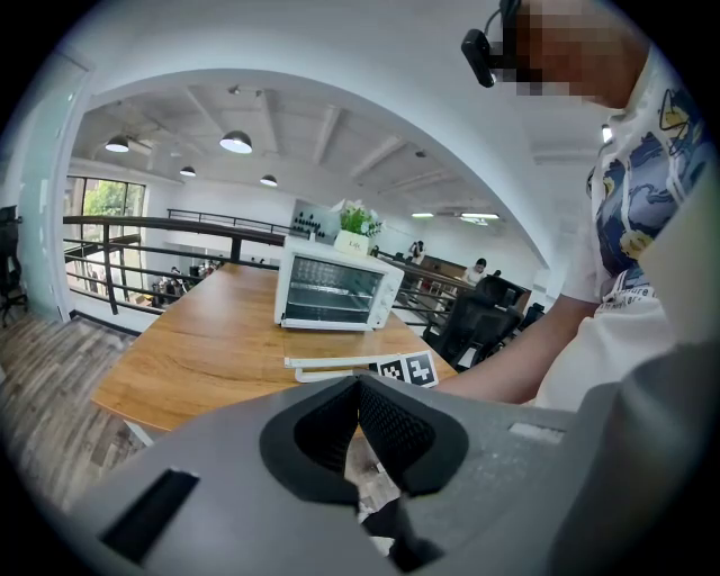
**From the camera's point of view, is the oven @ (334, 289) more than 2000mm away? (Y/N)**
N

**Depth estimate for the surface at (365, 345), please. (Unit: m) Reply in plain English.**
Looking through the camera, the surface at (365, 345) is about 0.582m away.

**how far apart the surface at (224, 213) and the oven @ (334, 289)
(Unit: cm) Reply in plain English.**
distance from the surface at (224, 213) to the oven @ (334, 289) is roughly 627.7cm

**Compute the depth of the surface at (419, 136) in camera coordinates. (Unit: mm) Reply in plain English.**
The z-distance from the camera to the surface at (419, 136) is 1167mm.

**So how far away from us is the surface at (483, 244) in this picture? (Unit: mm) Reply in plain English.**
The z-distance from the camera to the surface at (483, 244) is 4766mm.

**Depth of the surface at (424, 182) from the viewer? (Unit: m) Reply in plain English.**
From the viewpoint of this photo, the surface at (424, 182) is 4.234m away.

